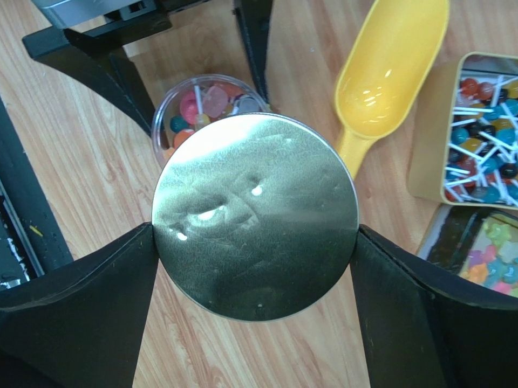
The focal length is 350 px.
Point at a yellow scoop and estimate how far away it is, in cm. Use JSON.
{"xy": [393, 65], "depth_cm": 26.8}
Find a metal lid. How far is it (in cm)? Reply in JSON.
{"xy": [255, 194], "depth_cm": 13.1}
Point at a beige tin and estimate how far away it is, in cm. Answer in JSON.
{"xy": [429, 146], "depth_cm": 27.8}
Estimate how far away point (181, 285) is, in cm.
13.9
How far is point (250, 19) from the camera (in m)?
0.19
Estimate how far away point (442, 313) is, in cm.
7.2
